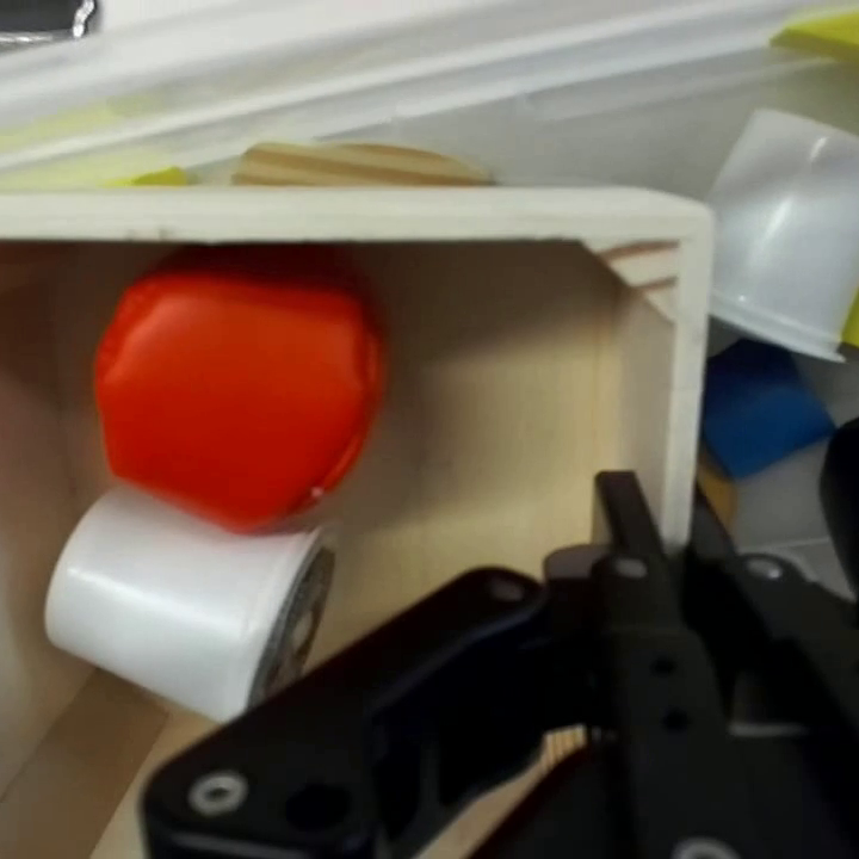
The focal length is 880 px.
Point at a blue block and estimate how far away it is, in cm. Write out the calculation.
Location: (758, 406)
Edges: (726, 349), (781, 460)
Apparent size = √((781 − 726)² + (460 − 349)²) = 124 px
True size ≈ 3.4 cm
Distance = focal length × true size ÷ apparent size = 880 × 3.4 ÷ 124 = 24.1 cm
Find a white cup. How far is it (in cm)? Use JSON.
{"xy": [179, 601], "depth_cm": 17.4}
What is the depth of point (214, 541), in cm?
18.2
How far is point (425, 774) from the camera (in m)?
0.105
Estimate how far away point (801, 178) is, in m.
0.189
